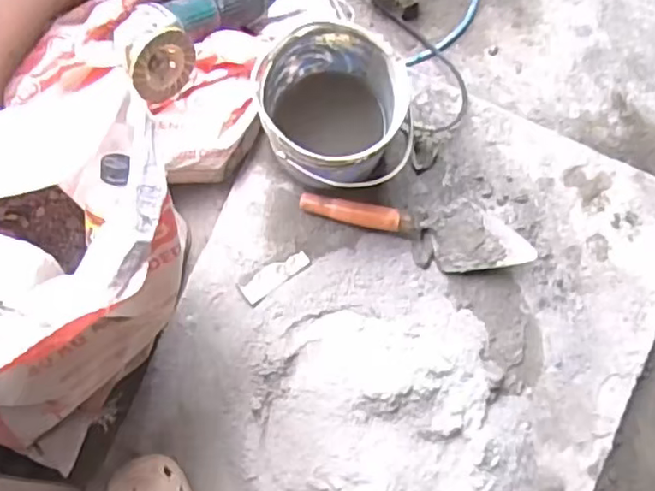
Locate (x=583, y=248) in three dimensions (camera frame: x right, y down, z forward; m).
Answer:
(0.373, 0.004, 0.912)

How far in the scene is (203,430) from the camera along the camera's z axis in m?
0.866

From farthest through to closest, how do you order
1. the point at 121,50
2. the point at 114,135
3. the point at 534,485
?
the point at 534,485 → the point at 121,50 → the point at 114,135

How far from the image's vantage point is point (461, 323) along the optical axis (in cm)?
87.4

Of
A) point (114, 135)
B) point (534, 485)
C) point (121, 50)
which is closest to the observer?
point (114, 135)

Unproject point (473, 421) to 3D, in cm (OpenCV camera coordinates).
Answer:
(19.3, 23.3, 82.9)

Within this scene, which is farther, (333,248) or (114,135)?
(333,248)

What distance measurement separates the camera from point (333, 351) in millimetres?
820

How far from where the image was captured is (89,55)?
0.777 meters

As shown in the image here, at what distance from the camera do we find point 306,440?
81.1 centimetres

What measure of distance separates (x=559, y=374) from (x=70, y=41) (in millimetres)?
791

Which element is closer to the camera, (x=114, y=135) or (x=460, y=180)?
(x=114, y=135)

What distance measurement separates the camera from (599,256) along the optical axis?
0.915 meters

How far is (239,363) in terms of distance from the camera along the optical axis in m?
0.862

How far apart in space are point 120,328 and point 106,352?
0.030 m

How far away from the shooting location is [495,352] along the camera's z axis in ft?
2.912

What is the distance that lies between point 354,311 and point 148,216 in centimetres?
40.3

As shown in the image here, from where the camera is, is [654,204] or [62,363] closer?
[62,363]

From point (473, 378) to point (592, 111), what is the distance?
451mm

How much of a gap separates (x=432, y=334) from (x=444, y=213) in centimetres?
17.5

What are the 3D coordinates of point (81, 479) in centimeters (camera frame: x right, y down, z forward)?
(-34.8, 33.2, 88.5)

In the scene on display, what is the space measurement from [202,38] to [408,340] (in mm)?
491

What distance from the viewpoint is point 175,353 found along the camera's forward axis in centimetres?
86.6
